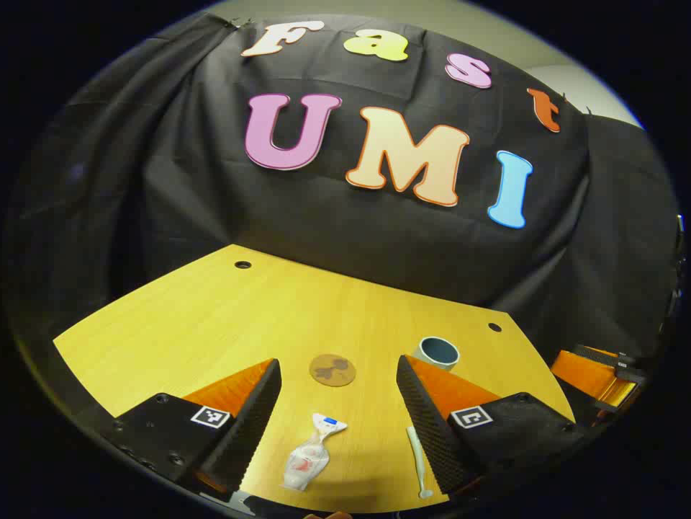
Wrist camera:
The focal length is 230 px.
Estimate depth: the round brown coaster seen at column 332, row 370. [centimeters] 34.7
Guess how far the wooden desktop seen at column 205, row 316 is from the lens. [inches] 14.9
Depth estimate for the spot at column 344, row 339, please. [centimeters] 43.4
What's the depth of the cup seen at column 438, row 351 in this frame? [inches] 13.0
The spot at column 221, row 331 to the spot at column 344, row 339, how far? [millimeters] 240
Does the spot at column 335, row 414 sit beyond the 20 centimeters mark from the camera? Yes
